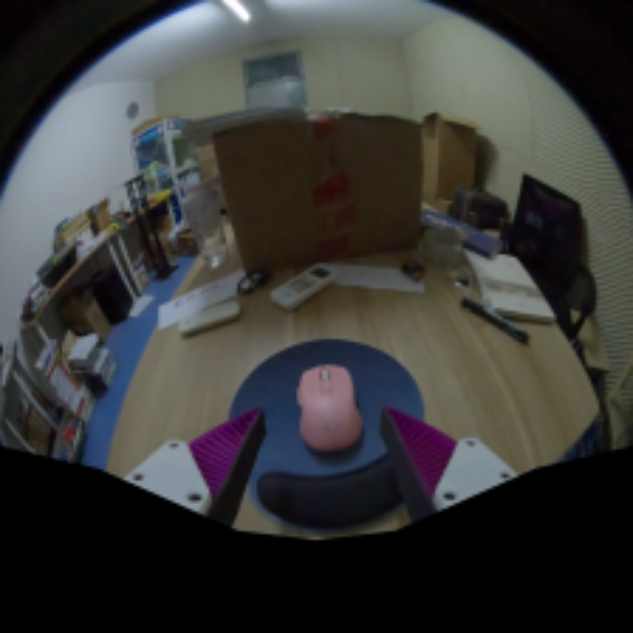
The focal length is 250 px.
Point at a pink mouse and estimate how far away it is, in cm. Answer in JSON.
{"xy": [332, 419], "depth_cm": 22.3}
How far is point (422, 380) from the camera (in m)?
0.287
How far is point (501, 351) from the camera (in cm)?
29.6
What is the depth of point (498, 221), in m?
1.390
